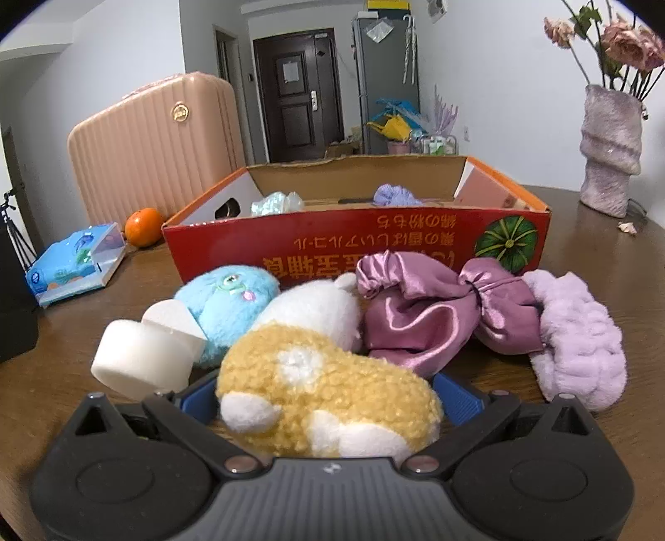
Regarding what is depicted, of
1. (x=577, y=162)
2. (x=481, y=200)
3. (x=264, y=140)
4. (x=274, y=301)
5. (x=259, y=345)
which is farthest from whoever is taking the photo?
(x=264, y=140)

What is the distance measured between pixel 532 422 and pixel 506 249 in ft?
0.607

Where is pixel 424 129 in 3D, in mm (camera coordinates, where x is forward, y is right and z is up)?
(1933, 664, 1242)

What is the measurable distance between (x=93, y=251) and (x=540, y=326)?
447 millimetres

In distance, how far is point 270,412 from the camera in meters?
0.096

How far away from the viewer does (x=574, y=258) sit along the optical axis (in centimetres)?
27.2

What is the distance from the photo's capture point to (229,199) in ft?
1.146

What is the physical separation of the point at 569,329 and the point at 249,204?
0.387m

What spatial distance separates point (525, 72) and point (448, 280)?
1260 millimetres

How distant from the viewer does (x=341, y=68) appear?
3541 mm

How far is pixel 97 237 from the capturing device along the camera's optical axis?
0.309 meters

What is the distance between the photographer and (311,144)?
4.269 metres

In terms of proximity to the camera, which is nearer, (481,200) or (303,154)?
(481,200)

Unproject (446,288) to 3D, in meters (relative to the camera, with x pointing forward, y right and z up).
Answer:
(0.156, 0.059, 0.006)

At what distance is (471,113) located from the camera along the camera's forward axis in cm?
137.9

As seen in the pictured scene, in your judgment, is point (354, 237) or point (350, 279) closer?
point (350, 279)

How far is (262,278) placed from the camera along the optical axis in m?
0.214

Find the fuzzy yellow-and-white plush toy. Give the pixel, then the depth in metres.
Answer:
[328,387], 0.100 metres

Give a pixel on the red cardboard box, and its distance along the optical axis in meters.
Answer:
(353, 246), 0.231 meters
